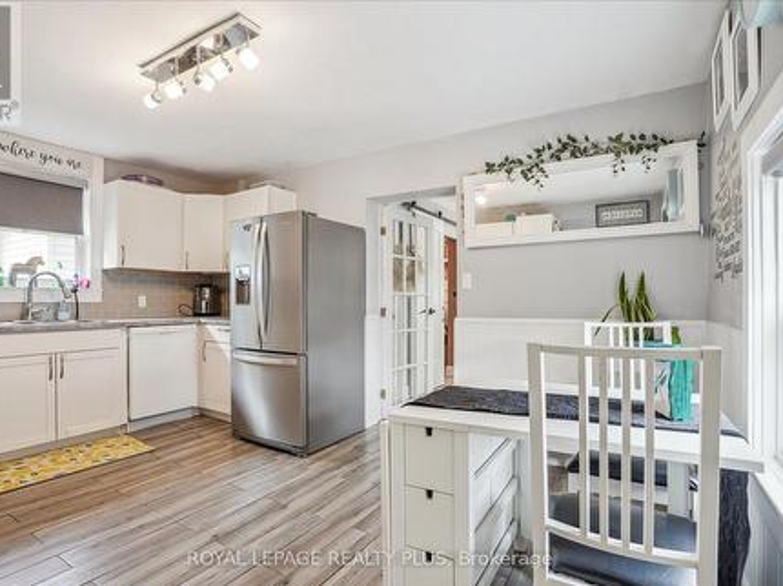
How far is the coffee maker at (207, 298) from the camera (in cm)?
449.6
